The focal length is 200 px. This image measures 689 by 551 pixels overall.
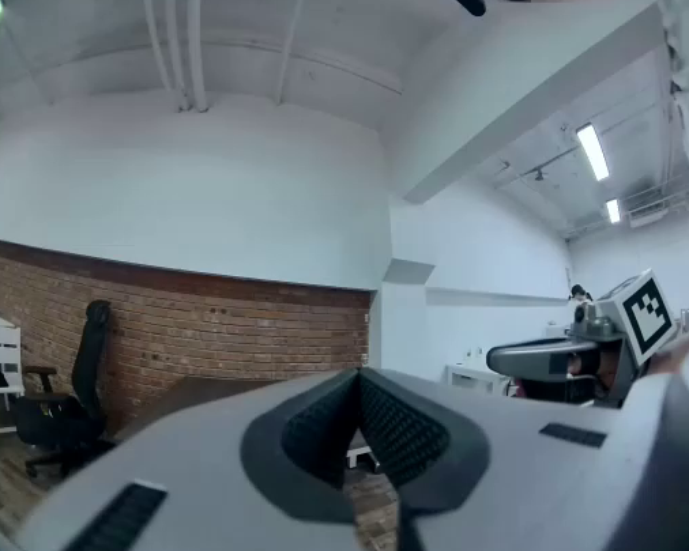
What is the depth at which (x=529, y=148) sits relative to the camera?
5.401 ft

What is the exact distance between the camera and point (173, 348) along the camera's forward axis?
3.595 ft

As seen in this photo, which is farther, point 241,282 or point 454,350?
point 454,350

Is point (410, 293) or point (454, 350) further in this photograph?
point (454, 350)

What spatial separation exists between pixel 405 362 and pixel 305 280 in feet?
3.048

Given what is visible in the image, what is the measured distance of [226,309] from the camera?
1.270 m

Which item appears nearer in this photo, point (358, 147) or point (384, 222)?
point (384, 222)

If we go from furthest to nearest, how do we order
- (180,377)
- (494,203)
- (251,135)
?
1. (494,203)
2. (251,135)
3. (180,377)

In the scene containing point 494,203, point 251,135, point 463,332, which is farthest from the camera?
point 494,203

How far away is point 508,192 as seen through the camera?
2496 mm

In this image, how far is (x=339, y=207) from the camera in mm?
1543

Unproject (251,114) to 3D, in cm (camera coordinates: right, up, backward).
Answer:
(-83.3, 139.3, -142.0)

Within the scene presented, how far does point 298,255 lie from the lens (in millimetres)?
1370

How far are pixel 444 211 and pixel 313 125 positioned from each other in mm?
1551

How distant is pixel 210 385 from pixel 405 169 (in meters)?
2.026

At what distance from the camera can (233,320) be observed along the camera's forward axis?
50.18 inches

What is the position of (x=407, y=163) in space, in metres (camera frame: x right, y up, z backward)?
(0.499, 0.887, -1.450)

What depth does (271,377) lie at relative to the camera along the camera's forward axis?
1285mm

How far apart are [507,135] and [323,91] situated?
1.588m

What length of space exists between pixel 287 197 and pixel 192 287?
0.911m

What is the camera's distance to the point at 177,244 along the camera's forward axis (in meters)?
1.098

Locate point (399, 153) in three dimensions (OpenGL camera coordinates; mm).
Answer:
(470, 1057, -1558)

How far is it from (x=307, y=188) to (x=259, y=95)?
1.165 metres
